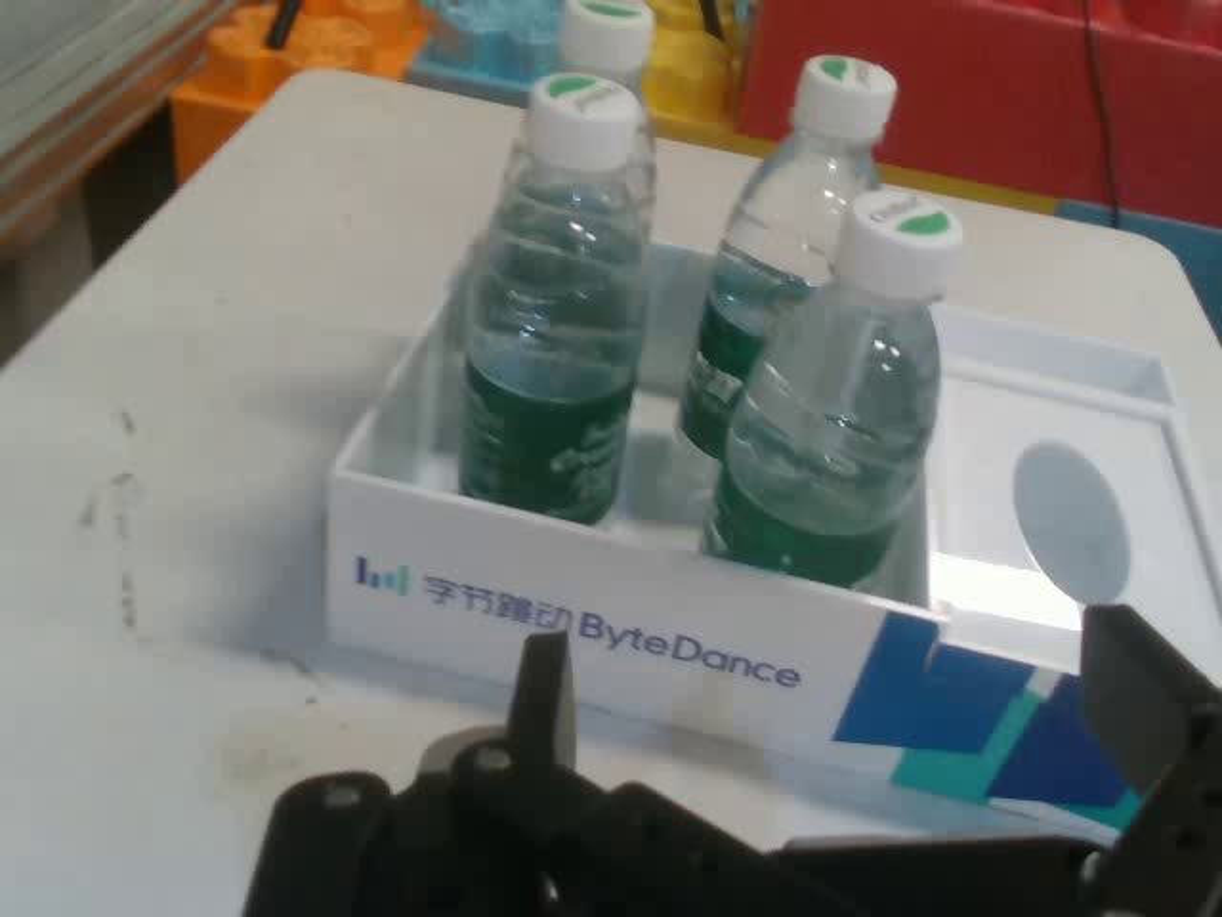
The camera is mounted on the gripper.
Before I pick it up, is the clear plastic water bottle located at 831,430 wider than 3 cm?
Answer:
Yes
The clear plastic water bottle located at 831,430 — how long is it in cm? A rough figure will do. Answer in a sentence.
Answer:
The longest side of the clear plastic water bottle located at 831,430 is approximately 12 cm.
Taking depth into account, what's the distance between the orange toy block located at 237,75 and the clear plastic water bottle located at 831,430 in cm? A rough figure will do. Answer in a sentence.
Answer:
The Euclidean distance from the orange toy block located at 237,75 to the clear plastic water bottle located at 831,430 measures 73 cm.
